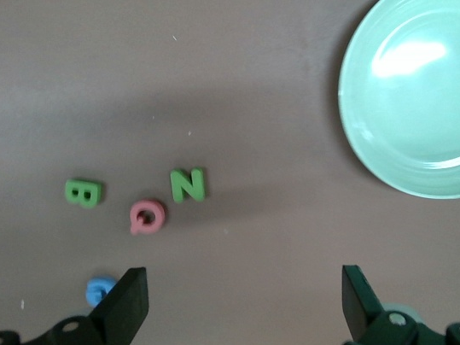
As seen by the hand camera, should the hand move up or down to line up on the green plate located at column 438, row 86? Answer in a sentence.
Judging by the wrist camera, the tool tip reaches alignment with the green plate by moving up.

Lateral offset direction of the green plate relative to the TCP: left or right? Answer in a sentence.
Horizontally, the green plate is offset from the gripper to the right.

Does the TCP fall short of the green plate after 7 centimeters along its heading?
yes

